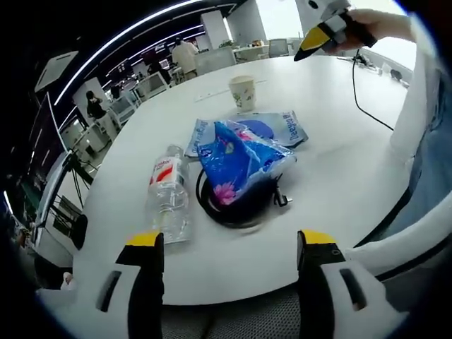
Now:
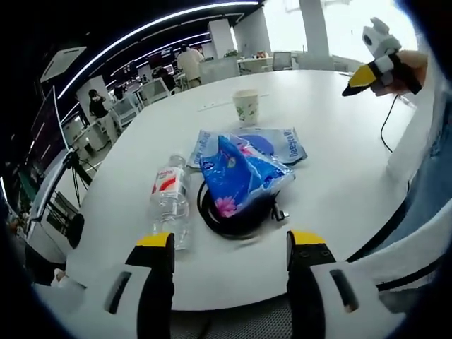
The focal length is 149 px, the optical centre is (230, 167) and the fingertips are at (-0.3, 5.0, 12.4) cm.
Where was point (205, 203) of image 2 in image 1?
[205, 191]
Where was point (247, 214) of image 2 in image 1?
[247, 200]
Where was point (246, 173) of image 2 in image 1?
[244, 157]
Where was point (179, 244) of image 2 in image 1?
[179, 236]
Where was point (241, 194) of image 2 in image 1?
[240, 180]
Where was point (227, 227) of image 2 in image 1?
[227, 215]
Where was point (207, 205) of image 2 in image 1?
[207, 193]
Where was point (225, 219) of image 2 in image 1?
[225, 207]
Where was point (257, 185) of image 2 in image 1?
[256, 168]
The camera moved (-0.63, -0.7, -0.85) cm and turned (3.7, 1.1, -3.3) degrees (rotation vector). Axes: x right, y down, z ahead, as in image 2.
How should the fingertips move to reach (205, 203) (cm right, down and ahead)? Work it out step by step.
Match in image 1: (205, 191)
Lens distortion: small
Corrected for the turn = (205, 191) rotated by (-3.7, -1.1, 3.3) degrees = (200, 199)
Shift in x = 200 - 205 = -5 px, too small to triangulate
Depth by eye ≈ 21.4 cm
Right of the camera = (x - centre x) · depth / focal length = (205 - 230) · 21.4 / 149 = -3.6 cm
Down from the camera = (y - centre y) · depth / focal length = (203 - 167) · 21.4 / 149 = 5.2 cm
Offset = (right, down, depth) - fingertips = (-3.6, 5.2, 21.4) - (-0.3, 5.0, 12.4) = (-3.3, 0.2, 9.0) cm
Between the fingers? no
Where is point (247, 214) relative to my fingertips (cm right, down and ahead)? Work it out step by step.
Match in image 1: (247, 200)
Lens distortion: small
Corrected for the turn = (247, 200) rotated by (-3.7, -1.1, 3.3) degrees = (242, 211)
Shift in x = 242 - 247 = -5 px, too small to triangulate
Depth by eye ≈ 17.8 cm
Right of the camera ≈ 2.1 cm
Down from the camera ≈ 5.8 cm
Offset = (right, down, depth) - fingertips = (2.1, 5.8, 17.8) - (-0.3, 5.0, 12.4) = (2.4, 0.8, 5.4) cm
Between the fingers? no
